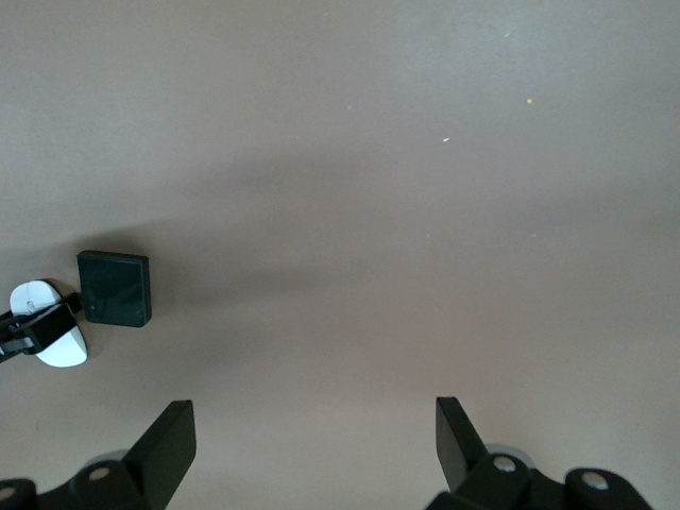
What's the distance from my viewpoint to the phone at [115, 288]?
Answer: It's about 45.2 cm away.
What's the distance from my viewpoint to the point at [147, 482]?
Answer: It's about 11.5 cm away.
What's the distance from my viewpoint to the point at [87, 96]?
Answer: It's about 40.0 cm away.
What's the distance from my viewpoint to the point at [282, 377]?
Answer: It's about 50.0 cm away.
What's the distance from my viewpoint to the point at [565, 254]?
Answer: It's about 43.3 cm away.
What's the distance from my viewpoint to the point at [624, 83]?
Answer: It's about 37.7 cm away.
